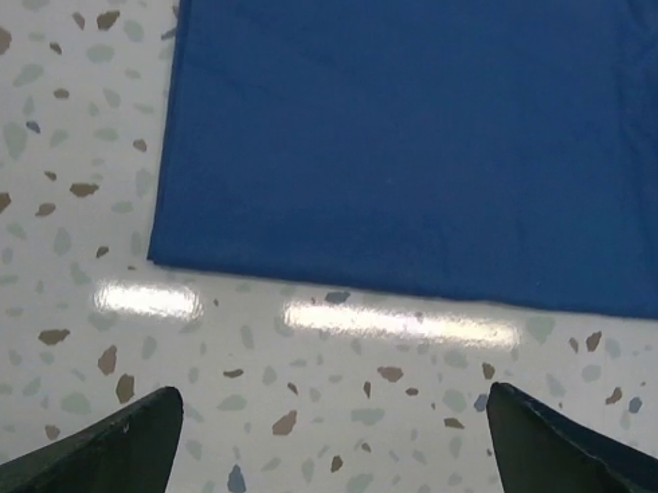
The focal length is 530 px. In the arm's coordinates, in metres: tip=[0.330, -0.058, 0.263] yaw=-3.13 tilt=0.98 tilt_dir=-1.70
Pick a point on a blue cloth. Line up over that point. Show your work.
Blue cloth: at (541, 143)
Going straight down, the gripper lands at: (280, 379)
Offset right in the picture ≈ 0.218 m
Offset up in the picture ≈ 0.202 m
Picture right, in the arm's axes = (cos(yaw), sin(yaw)) = (cos(-3.13), sin(-3.13)) = (-1.000, -0.012)
Picture up, in the arm's axes = (-sin(yaw), cos(yaw)) = (0.012, -1.000)
Move = offset right × picture right + offset up × picture up = 0.218 × (-1.000, -0.012) + 0.202 × (0.012, -1.000) = (-0.216, -0.205) m
Goal = tip + move = (0.330, -0.058) + (-0.216, -0.205) = (0.114, -0.263) m
Distance to move = √((-0.216)² + (-0.205)²) = 0.298 m
Lined up already (within 0.02 m)? 0.298 ≥ 0.02, so no
